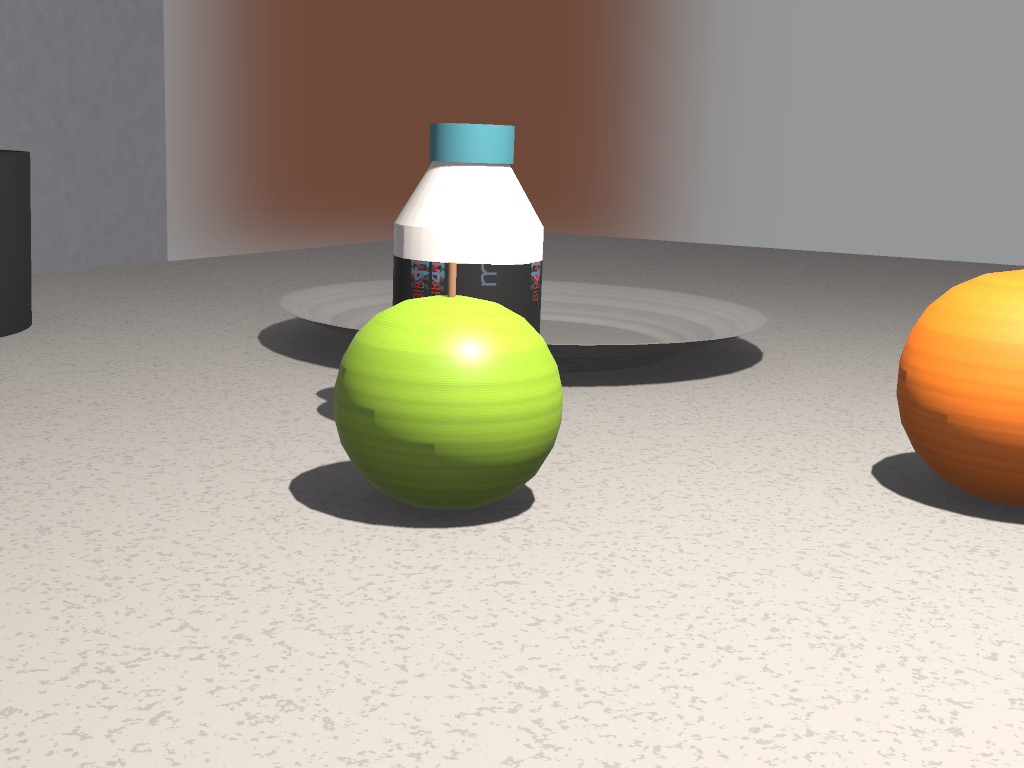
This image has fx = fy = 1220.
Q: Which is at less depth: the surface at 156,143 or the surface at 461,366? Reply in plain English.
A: Between the surface at 156,143 and the surface at 461,366, the lens is nearest to the surface at 461,366.
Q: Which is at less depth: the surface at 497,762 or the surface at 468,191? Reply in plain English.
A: Between the surface at 497,762 and the surface at 468,191, the lens is nearest to the surface at 497,762.
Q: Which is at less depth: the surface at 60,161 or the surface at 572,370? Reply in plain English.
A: Between the surface at 60,161 and the surface at 572,370, the lens is nearest to the surface at 572,370.
